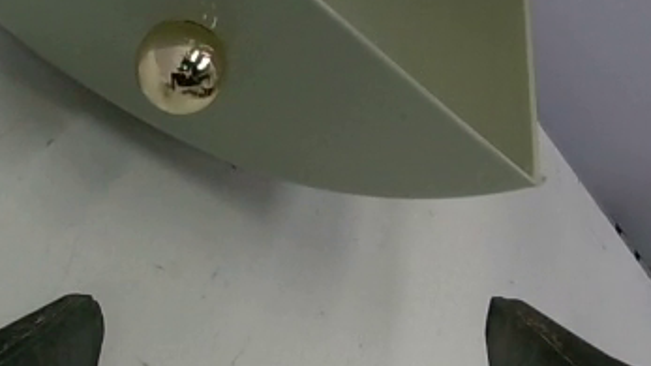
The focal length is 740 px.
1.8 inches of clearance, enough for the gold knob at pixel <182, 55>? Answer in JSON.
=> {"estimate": true}
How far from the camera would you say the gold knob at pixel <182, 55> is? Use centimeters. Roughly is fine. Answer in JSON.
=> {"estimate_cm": 17}
